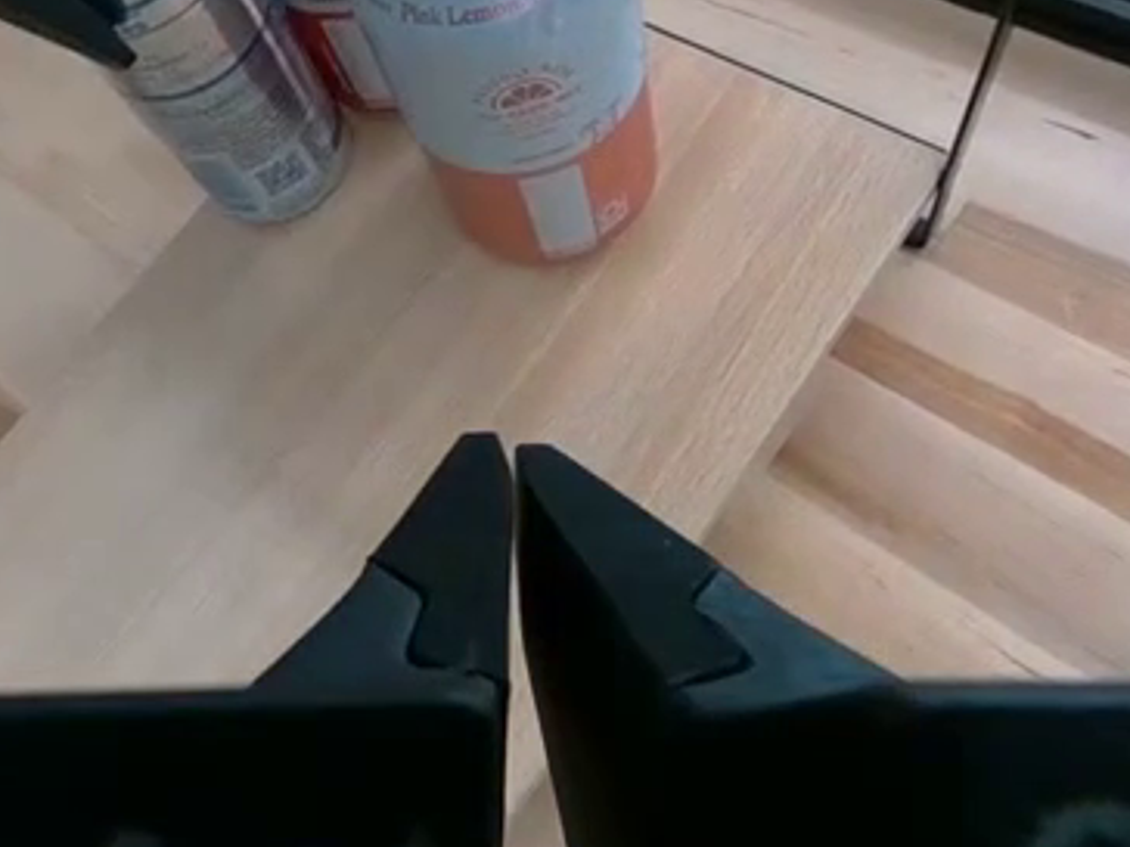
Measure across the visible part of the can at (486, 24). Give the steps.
Actual span ≈ 5.9 cm
Edges: (374, 41), (638, 3)
Span in the image = √((638 − 374)² + (41 − 3)²) = 267 px
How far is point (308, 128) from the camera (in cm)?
29.6
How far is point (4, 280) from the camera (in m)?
0.415
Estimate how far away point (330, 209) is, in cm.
33.1
